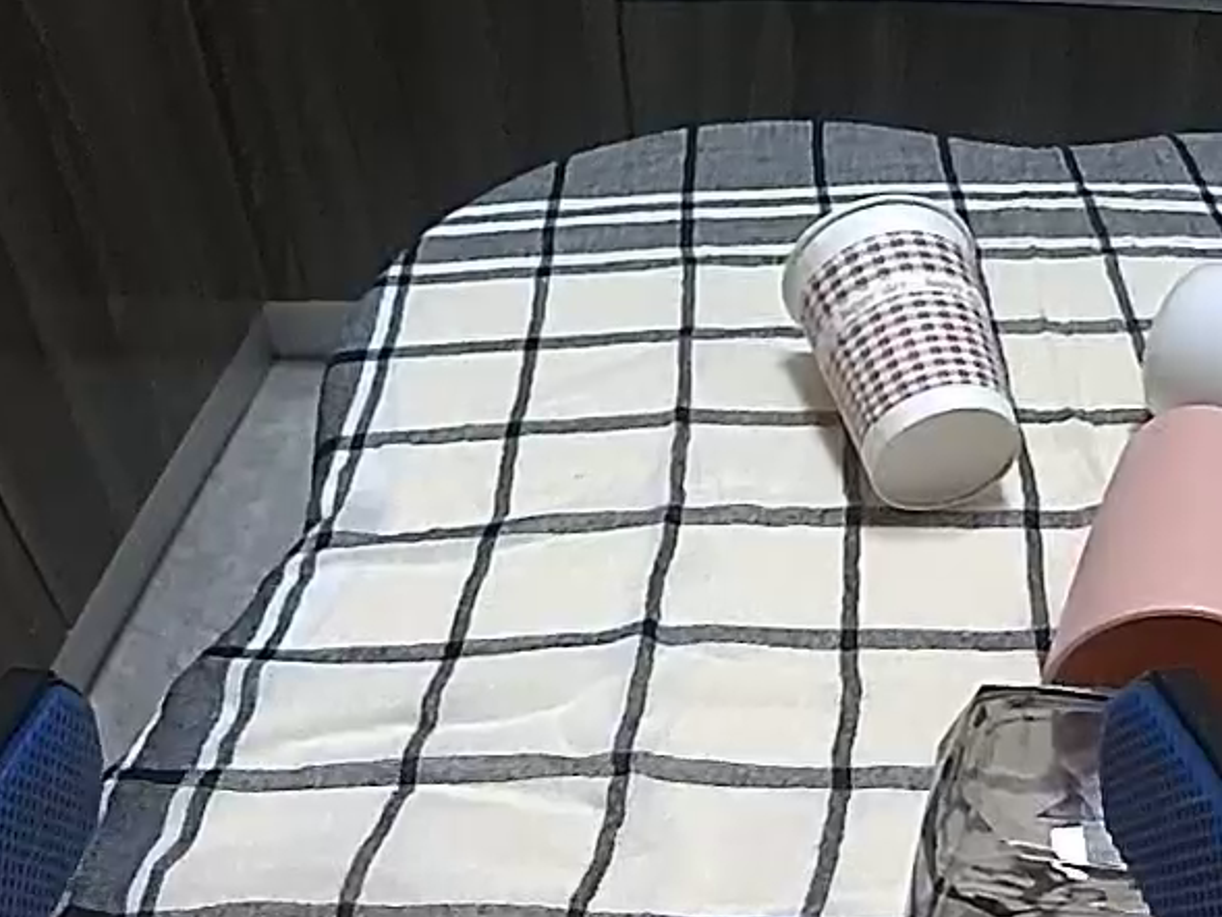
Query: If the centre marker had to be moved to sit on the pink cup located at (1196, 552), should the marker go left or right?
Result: right
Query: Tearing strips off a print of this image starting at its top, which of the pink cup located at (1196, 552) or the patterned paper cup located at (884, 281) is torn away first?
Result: the patterned paper cup
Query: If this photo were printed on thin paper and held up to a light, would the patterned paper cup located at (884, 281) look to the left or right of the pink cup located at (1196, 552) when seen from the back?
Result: right
